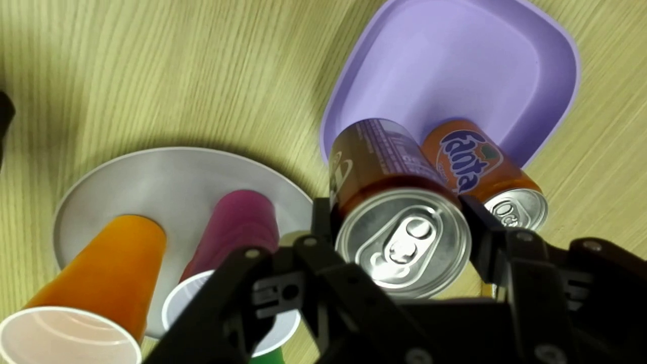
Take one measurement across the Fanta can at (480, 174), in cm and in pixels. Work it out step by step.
Physical size ≈ 11.1 cm
Edges: (434, 128), (534, 228)
Size in pixels = √((534 - 434)² + (228 - 128)²) = 141 px
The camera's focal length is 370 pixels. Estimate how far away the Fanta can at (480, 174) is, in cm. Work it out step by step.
Distance from the camera = focal length · physical size / size in pixels = 370 · 11.1 / 141 = 29.1 cm
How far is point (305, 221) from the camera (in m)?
0.359
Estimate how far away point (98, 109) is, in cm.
29.1
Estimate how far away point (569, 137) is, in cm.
34.6
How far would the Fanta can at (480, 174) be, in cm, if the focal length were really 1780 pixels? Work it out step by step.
Distance from the camera = focal length · physical size / size in pixels = 1780 · 11.1 / 141 = 140.1 cm
